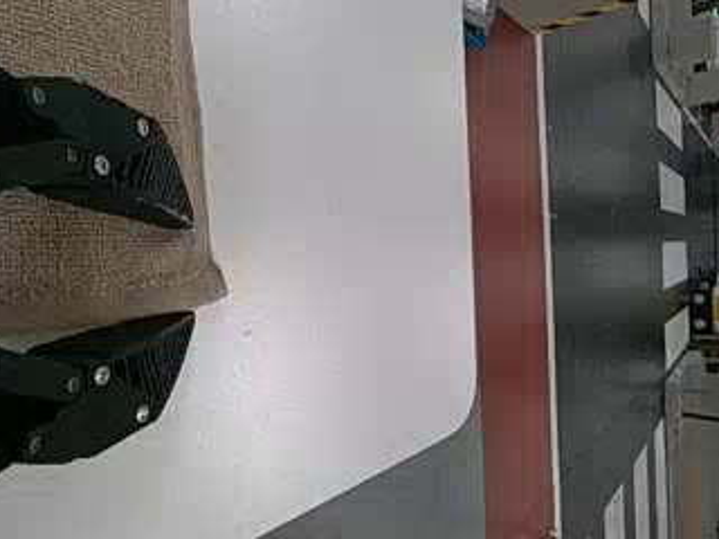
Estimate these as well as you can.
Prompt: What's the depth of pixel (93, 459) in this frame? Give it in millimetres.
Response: 179 mm

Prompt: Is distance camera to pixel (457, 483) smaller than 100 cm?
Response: No

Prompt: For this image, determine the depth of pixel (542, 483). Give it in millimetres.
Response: 2700 mm

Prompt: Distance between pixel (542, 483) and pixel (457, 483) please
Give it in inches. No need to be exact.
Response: 40 in

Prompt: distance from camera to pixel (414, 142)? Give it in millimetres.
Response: 344 mm

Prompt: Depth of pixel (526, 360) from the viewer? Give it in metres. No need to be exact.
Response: 2.56 m

